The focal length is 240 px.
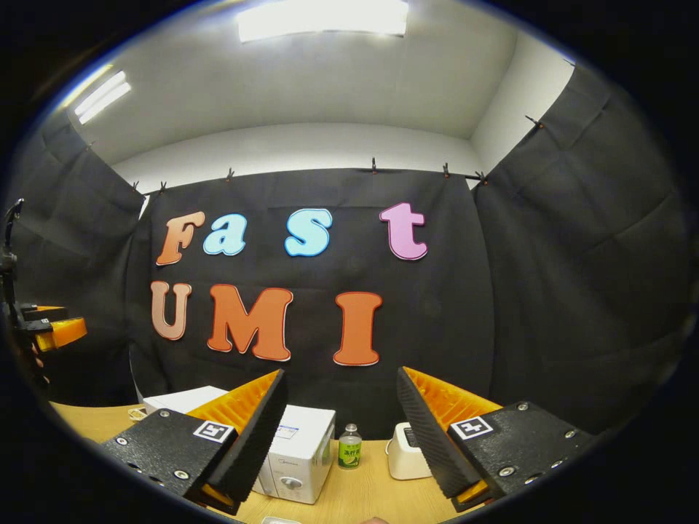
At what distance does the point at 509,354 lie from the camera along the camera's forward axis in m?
0.632

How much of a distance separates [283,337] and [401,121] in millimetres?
2370

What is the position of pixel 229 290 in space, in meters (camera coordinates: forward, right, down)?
(0.820, -0.470, 0.123)

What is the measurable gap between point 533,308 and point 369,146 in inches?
74.73

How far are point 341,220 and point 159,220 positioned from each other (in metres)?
1.060

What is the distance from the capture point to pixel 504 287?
0.755 meters

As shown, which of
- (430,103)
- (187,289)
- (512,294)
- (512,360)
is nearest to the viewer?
(512,360)

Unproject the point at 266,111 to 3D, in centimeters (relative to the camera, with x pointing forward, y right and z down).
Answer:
(174.5, -80.3, -172.2)

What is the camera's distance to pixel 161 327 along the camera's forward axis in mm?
768

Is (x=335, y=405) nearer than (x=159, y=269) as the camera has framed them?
Yes

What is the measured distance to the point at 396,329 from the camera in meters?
0.769

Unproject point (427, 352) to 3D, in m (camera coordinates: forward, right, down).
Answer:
(0.734, 0.281, 0.362)

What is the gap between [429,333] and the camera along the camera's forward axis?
2.491 ft

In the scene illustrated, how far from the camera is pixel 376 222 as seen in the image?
36.24 inches

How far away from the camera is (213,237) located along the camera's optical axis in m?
0.913

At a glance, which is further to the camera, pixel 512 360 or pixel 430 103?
pixel 430 103

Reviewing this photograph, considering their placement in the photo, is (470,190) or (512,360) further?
(470,190)

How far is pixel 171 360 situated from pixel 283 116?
2.481 metres

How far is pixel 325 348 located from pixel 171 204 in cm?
121.5

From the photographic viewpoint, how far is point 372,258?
86.1 centimetres

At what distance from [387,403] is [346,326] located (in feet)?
1.196

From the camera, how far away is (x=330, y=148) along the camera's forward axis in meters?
1.818

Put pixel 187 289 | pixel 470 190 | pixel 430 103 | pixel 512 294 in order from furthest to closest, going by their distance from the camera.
1. pixel 430 103
2. pixel 470 190
3. pixel 187 289
4. pixel 512 294
